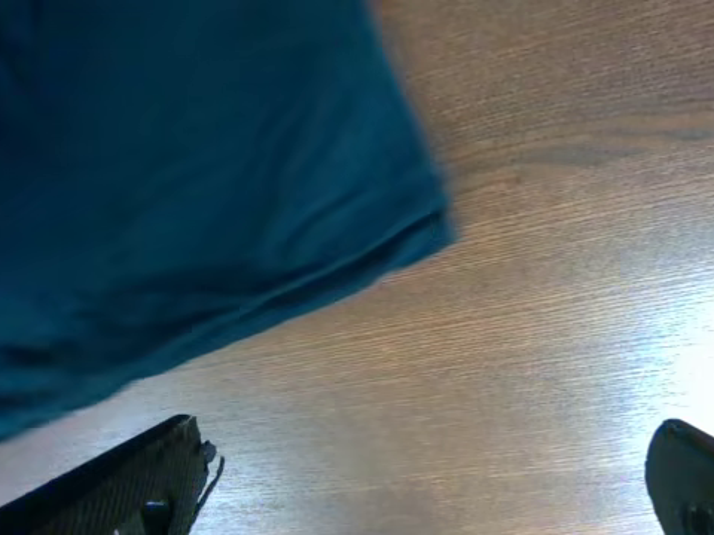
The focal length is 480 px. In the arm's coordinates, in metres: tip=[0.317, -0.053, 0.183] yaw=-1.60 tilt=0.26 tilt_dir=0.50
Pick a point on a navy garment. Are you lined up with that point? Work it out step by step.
Navy garment: at (197, 177)
Spot straight below the gripper: (472, 259)
Offset right in the image ≈ -0.169 m
Offset up in the image ≈ 0.047 m
Image right, in the arm's axes = (cos(yaw), sin(yaw)) = (cos(-1.60), sin(-1.60)) = (-0.029, -1.000)
Image up, in the arm's axes = (-sin(yaw), cos(yaw)) = (1.000, -0.029)
Move = offset right × image right + offset up × image up = -0.169 × (-0.029, -1.000) + 0.047 × (1.000, -0.029) = (0.052, 0.168) m
Target = tip + move = (0.317, -0.053) + (0.052, 0.168) = (0.369, 0.115) m
Distance to move = √(0.052² + 0.168²) = 0.176 m
Lined up (within 0.02 m)? 0.176 ≥ 0.02, so no
